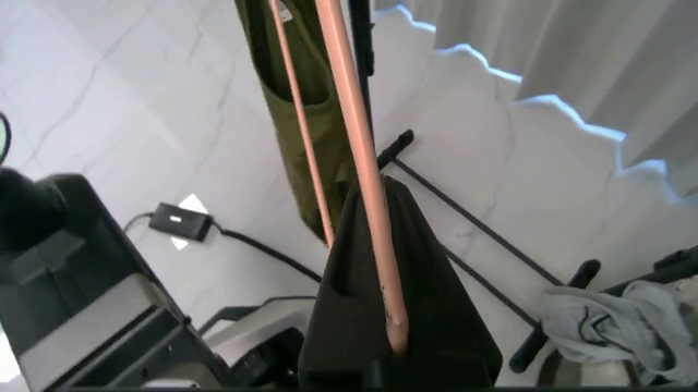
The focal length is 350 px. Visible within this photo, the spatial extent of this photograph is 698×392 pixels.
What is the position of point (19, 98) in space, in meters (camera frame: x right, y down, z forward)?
(-1.531, -0.464, 1.640)

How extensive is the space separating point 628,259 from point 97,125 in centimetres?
204.2

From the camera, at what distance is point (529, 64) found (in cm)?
122.1

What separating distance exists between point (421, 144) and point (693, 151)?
0.795 m

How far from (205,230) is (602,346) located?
1.122 meters

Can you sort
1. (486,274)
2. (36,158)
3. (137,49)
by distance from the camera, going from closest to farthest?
1. (486,274)
2. (36,158)
3. (137,49)

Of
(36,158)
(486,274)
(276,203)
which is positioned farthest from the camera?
(36,158)

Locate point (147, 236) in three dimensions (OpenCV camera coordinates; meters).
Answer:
(-0.702, 0.141, 1.250)

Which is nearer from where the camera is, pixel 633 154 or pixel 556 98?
pixel 633 154

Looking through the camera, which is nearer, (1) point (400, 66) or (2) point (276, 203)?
(2) point (276, 203)

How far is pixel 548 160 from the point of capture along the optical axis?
1.223 meters

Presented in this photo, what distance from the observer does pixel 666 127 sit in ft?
3.285

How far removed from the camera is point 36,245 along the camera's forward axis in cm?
43.6

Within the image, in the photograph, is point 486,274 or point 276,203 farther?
point 276,203

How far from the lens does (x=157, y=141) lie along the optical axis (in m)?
1.452

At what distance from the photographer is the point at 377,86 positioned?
1467 mm

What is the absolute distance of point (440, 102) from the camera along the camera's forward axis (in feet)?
4.566

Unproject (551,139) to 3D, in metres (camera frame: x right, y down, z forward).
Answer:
(0.738, -0.206, 1.259)

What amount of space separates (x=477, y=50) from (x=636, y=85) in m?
0.591

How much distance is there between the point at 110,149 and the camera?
1.449 metres

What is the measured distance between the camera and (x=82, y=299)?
40.9 centimetres

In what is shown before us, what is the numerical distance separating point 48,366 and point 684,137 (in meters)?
1.482

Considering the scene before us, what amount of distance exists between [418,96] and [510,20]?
0.409 meters
